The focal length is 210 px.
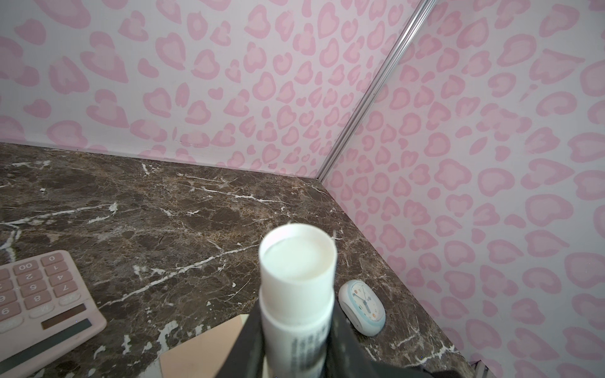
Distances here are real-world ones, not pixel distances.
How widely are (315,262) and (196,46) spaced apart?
0.552 m

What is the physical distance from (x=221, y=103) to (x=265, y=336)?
0.582 metres

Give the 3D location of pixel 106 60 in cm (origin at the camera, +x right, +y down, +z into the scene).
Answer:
(-35.8, -22.8, 40.3)

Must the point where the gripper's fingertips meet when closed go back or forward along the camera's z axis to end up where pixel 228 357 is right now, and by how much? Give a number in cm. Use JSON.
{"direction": "back", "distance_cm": 3.2}

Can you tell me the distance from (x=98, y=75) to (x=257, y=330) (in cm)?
55.7

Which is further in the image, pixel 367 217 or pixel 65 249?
pixel 367 217

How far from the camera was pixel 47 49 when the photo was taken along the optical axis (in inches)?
14.12

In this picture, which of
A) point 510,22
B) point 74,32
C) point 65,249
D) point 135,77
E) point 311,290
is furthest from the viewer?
point 510,22

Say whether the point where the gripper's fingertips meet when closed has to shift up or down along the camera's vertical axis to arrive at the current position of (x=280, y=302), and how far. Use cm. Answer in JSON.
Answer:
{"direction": "up", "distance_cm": 1.9}

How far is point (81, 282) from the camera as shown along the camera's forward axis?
10.37 inches

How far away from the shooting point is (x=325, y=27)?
58.5cm

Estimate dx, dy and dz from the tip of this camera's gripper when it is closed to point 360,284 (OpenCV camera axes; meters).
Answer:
(0.154, 0.157, 0.395)

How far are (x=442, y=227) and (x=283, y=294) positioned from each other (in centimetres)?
73.2

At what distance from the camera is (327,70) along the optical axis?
665 millimetres

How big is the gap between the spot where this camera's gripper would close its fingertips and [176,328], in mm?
287

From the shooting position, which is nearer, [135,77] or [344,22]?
[135,77]

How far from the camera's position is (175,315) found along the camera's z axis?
30.4 centimetres

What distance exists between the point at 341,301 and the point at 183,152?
1.747 feet

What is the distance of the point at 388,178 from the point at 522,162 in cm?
33.1

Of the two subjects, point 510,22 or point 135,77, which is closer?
point 135,77

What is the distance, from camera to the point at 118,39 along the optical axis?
39.6 cm

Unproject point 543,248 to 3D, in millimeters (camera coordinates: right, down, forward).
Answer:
(578, 130, 492)

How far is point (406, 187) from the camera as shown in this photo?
71.5 cm

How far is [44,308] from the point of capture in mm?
230

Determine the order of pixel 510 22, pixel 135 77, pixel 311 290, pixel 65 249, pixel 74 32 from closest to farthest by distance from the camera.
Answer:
1. pixel 311 290
2. pixel 65 249
3. pixel 74 32
4. pixel 135 77
5. pixel 510 22

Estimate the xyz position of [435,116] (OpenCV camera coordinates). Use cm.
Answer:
(44.0, -21.2, 66.2)

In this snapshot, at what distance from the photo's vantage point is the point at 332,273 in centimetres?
6.5
